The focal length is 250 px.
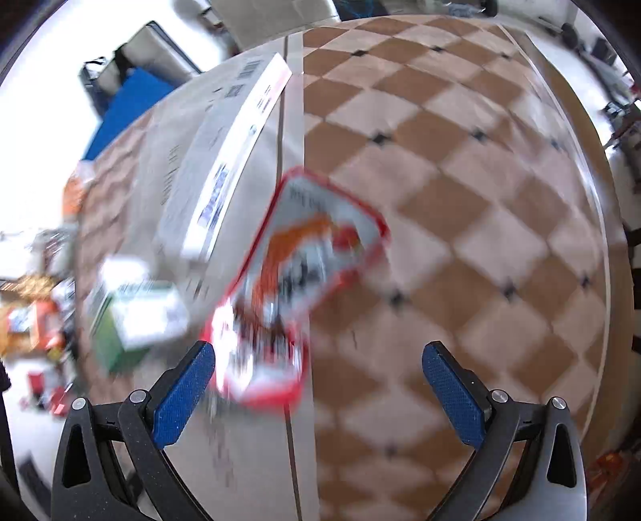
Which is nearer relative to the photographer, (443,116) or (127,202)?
(443,116)

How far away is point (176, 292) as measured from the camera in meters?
0.219

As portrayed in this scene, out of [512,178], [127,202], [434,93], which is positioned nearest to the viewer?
[512,178]

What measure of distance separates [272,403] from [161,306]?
13.4 cm

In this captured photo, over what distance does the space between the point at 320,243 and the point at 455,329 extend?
0.359 ft

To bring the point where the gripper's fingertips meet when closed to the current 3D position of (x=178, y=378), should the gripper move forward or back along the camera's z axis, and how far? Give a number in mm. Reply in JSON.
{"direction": "back", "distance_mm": 56}

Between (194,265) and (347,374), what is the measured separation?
16.5 cm

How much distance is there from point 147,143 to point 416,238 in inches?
15.25

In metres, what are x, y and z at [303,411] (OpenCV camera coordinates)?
(-0.012, 0.108, 0.172)

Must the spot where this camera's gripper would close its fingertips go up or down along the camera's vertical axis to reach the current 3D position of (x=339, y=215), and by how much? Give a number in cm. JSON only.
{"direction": "up", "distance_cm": 7.7}

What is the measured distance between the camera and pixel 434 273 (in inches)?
5.94

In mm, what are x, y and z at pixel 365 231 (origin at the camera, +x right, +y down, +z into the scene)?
(32, -28, 166)

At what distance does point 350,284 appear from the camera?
0.549ft

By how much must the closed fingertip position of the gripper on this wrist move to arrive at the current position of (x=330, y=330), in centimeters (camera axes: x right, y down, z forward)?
(0.7, 0.4, 4.0)

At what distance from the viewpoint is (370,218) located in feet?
0.542

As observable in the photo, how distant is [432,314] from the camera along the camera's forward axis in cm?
15.0

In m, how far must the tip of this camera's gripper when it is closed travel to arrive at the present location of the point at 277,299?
0.060

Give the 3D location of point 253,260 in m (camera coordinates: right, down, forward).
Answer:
(-0.051, -0.009, 0.189)

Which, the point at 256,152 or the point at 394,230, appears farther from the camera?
the point at 256,152

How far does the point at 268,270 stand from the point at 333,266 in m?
0.049

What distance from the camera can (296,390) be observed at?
168 millimetres

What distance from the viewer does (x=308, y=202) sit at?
0.176m

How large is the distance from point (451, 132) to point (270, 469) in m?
0.333

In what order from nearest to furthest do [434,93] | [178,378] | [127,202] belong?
[178,378]
[434,93]
[127,202]

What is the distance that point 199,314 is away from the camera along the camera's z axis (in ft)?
0.678

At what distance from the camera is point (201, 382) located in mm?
90

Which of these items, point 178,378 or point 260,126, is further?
point 260,126
